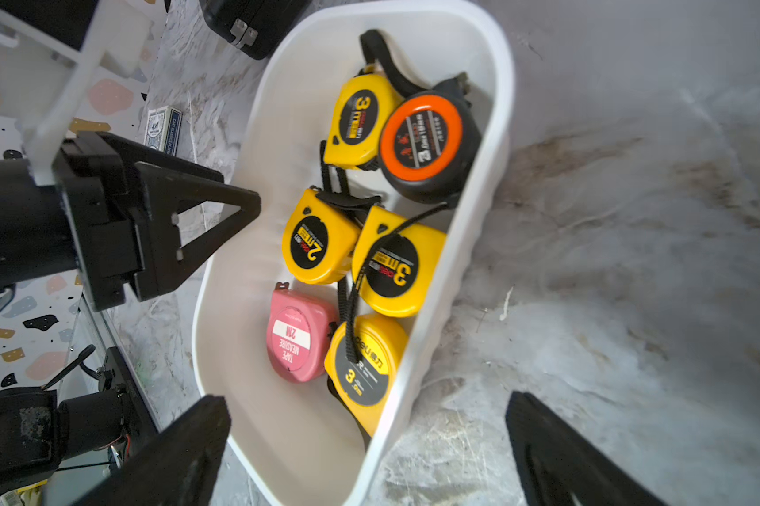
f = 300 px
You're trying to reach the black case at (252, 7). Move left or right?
Left.

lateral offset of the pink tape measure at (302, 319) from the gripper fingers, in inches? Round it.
Left by 2 inches.

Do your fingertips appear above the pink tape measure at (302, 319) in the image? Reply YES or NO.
NO.

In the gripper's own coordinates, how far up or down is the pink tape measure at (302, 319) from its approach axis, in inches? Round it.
Down by 2 inches.

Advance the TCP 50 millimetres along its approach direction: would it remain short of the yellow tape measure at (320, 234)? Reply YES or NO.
YES.

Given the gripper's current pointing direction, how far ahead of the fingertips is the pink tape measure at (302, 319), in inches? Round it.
4 inches.

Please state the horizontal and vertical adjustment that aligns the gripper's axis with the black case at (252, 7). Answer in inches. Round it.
Left by 4 inches, then up by 6 inches.

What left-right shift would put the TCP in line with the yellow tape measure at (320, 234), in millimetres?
Left by 33 millimetres.

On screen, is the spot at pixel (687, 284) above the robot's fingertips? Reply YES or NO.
YES.

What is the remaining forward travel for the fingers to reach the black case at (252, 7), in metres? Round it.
0.25 metres.

